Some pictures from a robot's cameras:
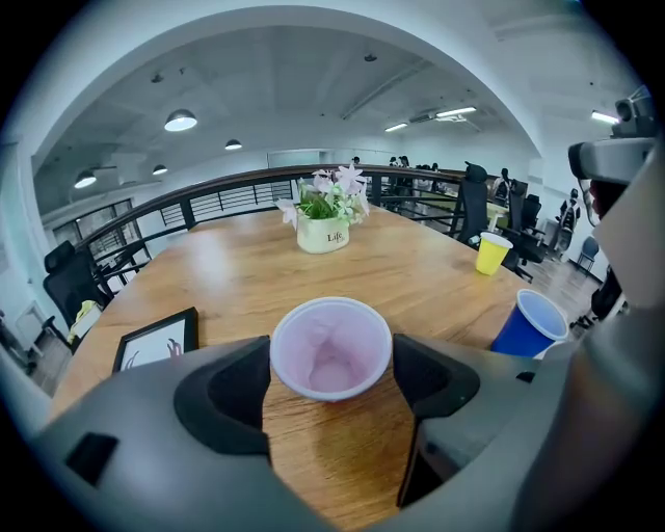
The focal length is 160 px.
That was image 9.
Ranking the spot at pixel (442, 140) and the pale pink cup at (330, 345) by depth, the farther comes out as the spot at pixel (442, 140).
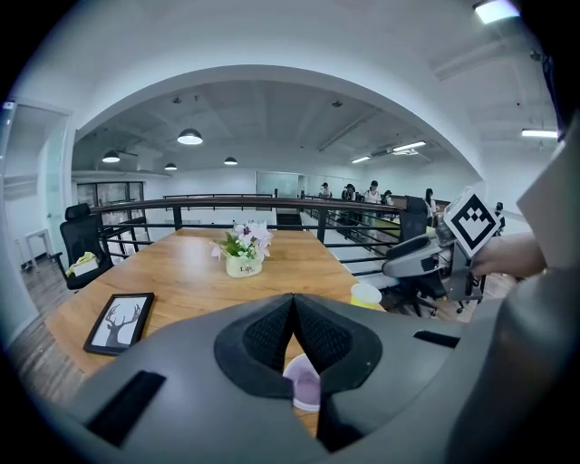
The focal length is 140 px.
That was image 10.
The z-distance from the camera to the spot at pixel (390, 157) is 473.5 cm.
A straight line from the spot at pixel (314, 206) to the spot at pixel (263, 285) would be 84.5 cm long.
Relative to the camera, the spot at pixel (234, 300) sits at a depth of 33.7 cm.
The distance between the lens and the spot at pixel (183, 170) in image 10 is 487.8 cm.
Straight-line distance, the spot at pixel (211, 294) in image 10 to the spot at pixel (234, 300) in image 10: 7.3 cm.
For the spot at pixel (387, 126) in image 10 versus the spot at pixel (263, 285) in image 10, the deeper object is the spot at pixel (387, 126) in image 10.
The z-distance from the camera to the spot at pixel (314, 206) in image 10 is 111.9 cm.
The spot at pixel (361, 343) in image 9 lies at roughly 9.9 cm from the camera.
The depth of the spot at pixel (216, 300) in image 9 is 22.3 cm.
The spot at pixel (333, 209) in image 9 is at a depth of 29.2 cm.
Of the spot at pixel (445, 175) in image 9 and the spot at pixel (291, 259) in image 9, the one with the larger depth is the spot at pixel (445, 175) in image 9.
